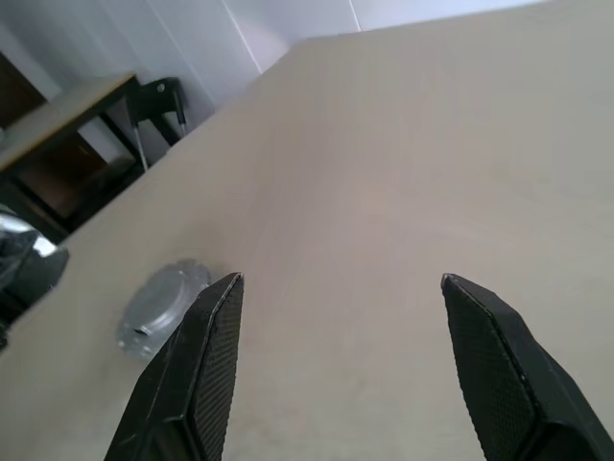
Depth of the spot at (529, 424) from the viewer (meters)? Around 0.063m.
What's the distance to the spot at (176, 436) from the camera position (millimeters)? 61mm.
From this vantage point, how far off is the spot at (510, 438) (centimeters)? Depth: 6.8cm.
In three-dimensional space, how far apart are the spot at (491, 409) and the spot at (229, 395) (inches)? 2.2in
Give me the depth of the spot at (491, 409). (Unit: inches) That's 2.9in.
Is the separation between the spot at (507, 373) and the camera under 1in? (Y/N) N
